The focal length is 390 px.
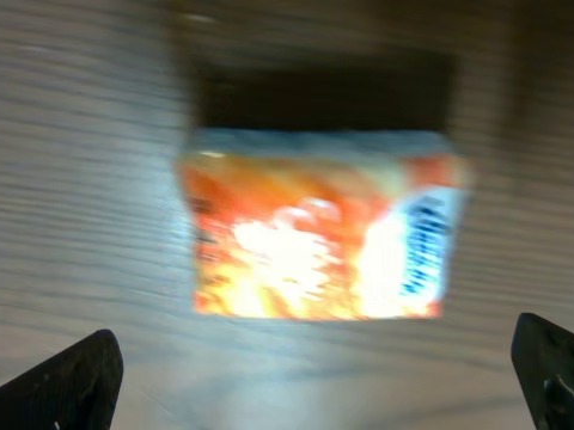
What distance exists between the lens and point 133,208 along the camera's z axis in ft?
0.42

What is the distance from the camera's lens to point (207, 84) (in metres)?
0.11

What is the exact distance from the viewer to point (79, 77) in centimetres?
10.8

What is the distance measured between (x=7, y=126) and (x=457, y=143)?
0.435ft

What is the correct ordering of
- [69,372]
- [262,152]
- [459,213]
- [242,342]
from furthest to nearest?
1. [242,342]
2. [459,213]
3. [262,152]
4. [69,372]

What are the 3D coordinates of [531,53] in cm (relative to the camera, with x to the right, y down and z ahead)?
(6.7, -4.4, 10.1)

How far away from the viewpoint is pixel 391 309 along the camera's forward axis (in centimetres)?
10.9

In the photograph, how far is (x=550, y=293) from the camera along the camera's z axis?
144mm

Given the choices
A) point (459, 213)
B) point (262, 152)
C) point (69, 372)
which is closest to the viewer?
point (69, 372)

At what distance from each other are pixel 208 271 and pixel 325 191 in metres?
0.04

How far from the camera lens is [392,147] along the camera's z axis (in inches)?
3.80

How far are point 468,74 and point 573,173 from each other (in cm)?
5.1

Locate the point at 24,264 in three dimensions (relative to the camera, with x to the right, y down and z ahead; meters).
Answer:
(-0.092, 0.018, 0.141)

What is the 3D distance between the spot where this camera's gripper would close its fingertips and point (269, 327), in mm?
62

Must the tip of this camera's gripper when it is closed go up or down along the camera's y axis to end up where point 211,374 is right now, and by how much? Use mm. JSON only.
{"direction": "down", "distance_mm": 35}

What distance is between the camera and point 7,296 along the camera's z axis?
149 millimetres

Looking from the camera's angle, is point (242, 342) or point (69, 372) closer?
point (69, 372)

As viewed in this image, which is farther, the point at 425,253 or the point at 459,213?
the point at 459,213

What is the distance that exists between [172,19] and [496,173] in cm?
10.4

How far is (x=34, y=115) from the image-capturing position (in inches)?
4.48

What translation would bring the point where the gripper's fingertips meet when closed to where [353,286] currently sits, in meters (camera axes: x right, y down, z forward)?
(0.013, -0.015, 0.009)

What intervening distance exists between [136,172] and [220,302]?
48 millimetres

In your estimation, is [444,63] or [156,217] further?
[156,217]

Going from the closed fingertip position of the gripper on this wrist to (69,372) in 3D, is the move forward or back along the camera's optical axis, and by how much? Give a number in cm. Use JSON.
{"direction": "back", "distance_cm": 2.1}

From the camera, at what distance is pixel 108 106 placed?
11.2 cm

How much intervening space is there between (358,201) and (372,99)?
0.115ft

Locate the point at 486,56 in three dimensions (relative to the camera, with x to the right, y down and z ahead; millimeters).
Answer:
(54, -43, 102)
